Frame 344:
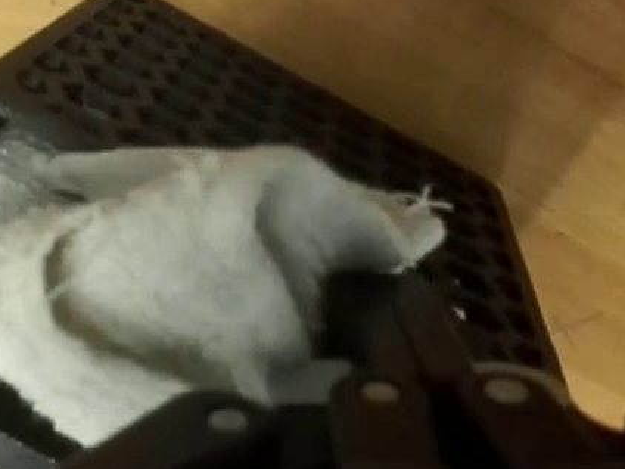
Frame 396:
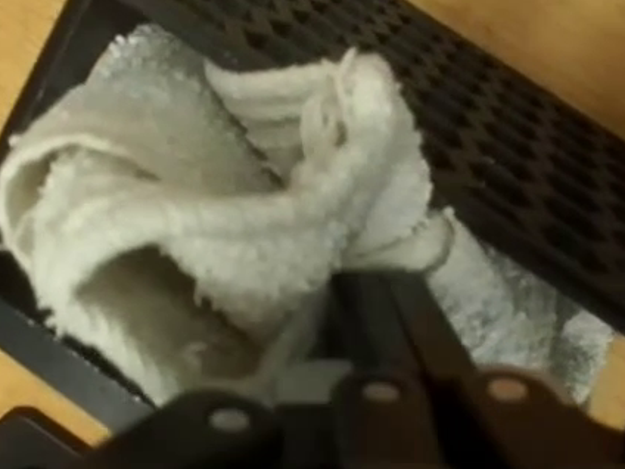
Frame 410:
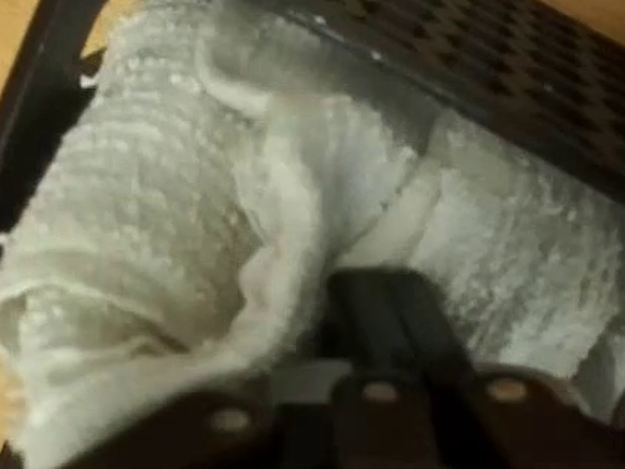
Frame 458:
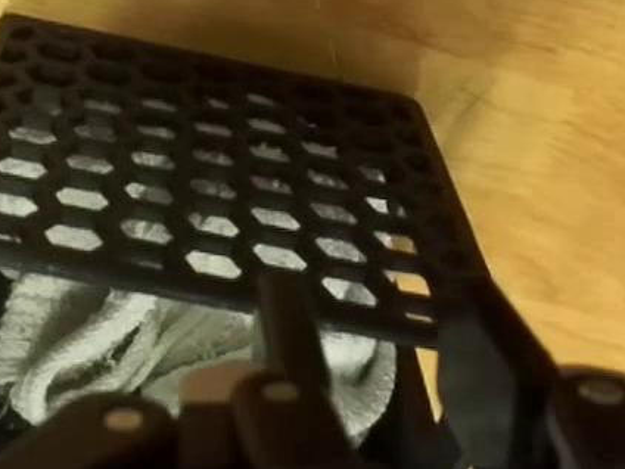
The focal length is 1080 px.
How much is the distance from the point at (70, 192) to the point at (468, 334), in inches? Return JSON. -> {"answer_in": 5.9}
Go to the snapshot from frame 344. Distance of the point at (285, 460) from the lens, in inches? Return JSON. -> {"answer_in": 4.9}
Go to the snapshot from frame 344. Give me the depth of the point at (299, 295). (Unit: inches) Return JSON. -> {"answer_in": 6.4}
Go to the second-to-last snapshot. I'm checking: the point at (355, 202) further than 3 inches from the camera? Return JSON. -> {"answer": true}
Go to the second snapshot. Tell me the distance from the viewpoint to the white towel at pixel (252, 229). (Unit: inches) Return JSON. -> {"answer_in": 6.0}
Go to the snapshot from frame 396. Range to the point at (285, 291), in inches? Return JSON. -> {"answer_in": 6.1}
